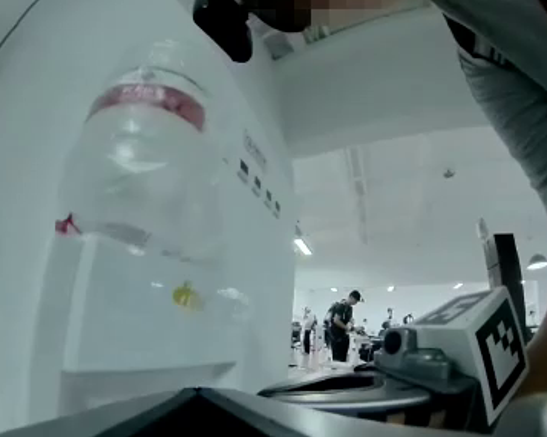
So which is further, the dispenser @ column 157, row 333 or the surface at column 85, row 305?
dispenser @ column 157, row 333
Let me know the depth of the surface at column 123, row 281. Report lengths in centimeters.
15.1
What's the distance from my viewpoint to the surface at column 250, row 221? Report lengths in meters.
1.065
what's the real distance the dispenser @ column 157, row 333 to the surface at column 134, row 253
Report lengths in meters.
0.077
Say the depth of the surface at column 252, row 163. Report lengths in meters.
1.202
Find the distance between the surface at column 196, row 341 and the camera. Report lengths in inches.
8.5
